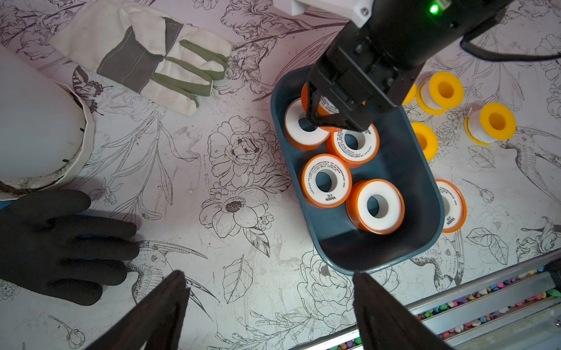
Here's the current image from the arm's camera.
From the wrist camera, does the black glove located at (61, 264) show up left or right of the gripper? left
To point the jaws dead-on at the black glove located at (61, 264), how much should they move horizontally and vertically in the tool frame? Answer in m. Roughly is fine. left 0.26 meters / down 0.11 meters
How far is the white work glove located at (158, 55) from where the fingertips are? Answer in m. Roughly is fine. approx. 0.36 meters
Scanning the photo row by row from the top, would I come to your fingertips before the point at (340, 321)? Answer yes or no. yes
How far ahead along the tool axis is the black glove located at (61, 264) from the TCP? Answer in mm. approx. 103 millimeters
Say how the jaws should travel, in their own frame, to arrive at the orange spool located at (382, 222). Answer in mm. right 150 millimeters / down 89 millimeters / forward 145 millimeters
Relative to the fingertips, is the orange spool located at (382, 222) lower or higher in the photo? higher
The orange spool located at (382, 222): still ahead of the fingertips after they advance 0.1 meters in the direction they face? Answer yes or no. yes
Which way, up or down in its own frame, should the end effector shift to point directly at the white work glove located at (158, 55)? up
